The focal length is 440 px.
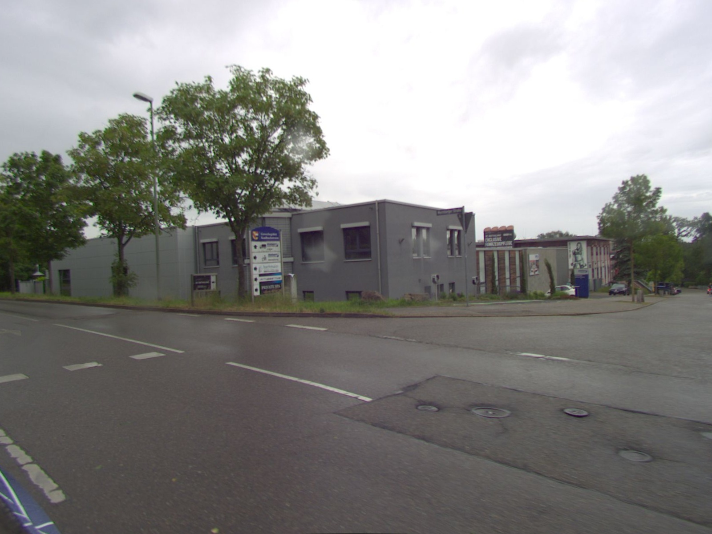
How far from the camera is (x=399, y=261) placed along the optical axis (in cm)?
2525

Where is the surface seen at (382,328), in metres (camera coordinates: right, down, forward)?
(0.63, 1.43, 10.67)

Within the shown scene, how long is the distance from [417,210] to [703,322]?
17460 mm

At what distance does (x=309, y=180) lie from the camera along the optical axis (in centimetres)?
1727

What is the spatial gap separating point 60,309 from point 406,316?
54.3 ft

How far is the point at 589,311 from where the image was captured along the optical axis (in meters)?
14.6

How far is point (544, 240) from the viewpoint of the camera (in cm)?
6791

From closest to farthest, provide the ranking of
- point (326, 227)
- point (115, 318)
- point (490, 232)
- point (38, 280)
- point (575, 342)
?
point (575, 342)
point (115, 318)
point (326, 227)
point (38, 280)
point (490, 232)

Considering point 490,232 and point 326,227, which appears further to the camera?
point 490,232

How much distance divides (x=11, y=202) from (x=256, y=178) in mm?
22460

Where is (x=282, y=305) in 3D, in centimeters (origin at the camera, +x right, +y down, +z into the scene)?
(-253, 129, 1531)

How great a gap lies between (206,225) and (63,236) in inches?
361

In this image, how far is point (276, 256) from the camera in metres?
16.0

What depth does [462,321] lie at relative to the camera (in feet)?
38.2

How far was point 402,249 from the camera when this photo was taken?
25550 millimetres

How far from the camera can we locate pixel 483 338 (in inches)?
344

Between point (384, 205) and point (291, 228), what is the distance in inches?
283

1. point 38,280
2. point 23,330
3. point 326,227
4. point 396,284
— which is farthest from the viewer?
point 38,280

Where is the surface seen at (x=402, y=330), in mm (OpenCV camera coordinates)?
(1059, 1409, 10131)

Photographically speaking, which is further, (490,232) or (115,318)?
(490,232)

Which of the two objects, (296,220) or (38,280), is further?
(38,280)

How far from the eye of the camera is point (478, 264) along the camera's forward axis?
34.8m

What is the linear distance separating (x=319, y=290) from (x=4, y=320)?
1550 centimetres
